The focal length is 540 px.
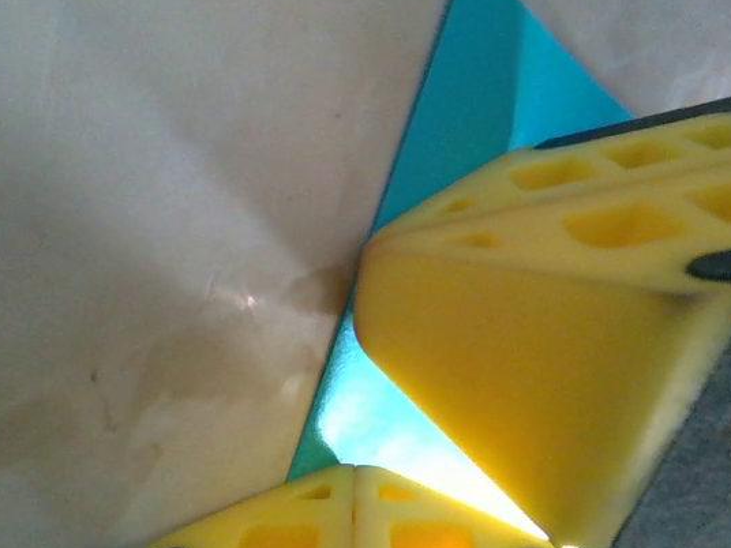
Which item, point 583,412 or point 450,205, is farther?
point 450,205

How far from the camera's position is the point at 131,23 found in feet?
0.14

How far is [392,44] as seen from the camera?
0.06 metres

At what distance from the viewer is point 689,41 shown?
125mm

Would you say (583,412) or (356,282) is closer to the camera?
(583,412)

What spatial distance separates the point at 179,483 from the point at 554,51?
84mm

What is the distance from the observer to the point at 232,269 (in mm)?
59

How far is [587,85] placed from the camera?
9.9 centimetres

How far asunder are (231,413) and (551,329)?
0.132 ft

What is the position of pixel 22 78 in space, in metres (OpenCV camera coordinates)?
(-0.025, -0.014, 0.039)

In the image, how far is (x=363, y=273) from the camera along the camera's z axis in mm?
69

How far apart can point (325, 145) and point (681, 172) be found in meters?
0.04

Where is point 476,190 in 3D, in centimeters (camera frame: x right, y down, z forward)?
(1.5, -1.2, 7.6)

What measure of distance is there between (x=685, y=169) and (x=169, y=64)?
0.196 ft

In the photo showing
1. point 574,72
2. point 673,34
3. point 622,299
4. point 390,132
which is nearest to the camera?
point 622,299

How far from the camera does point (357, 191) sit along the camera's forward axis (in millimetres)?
68

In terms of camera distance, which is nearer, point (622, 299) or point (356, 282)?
point (622, 299)

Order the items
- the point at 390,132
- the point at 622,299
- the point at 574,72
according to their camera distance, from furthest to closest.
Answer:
the point at 574,72 > the point at 390,132 > the point at 622,299

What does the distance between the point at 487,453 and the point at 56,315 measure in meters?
0.05

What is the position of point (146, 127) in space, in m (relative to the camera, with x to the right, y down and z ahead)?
(-0.019, -0.013, 0.047)

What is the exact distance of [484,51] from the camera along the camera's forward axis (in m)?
0.07

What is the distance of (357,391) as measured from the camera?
0.277ft

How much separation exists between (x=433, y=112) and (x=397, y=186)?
0.035 ft
